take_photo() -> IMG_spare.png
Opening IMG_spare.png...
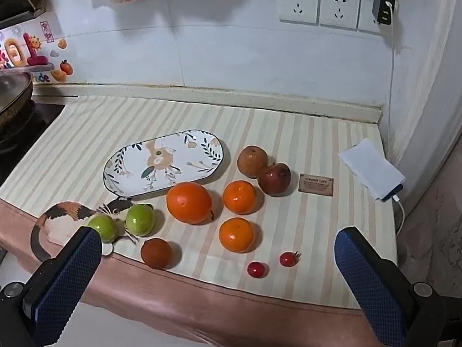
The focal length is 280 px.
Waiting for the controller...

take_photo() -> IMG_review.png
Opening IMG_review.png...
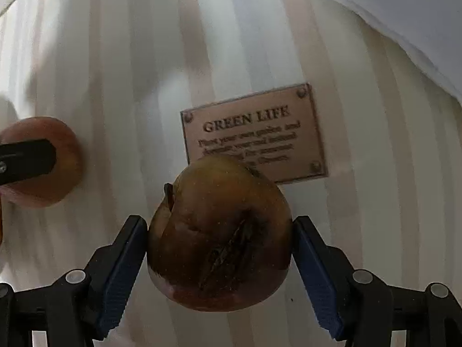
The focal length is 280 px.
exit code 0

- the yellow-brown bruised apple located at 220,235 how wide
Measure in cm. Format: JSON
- {"estimate_cm": 5.3}
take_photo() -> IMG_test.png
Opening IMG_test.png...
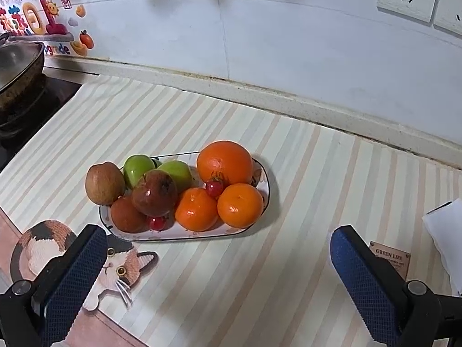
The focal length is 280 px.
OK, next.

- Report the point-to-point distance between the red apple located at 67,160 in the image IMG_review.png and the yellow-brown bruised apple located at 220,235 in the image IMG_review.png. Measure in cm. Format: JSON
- {"estimate_cm": 12.1}
